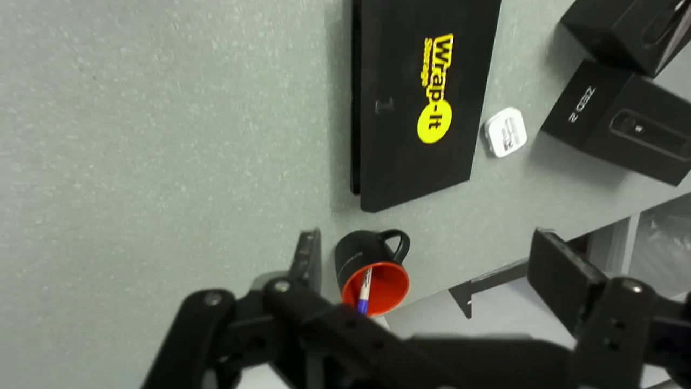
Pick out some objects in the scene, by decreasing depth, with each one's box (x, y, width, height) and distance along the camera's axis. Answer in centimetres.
1. small white box: [484, 108, 43, 50], 51.7 cm
2. black mug: [335, 230, 75, 86], 50.7 cm
3. black ZED 2 box: [541, 61, 150, 124], 46.9 cm
4. black camera box: [561, 0, 130, 77], 40.6 cm
5. black ZED 2 box: [351, 0, 149, 212], 40.1 cm

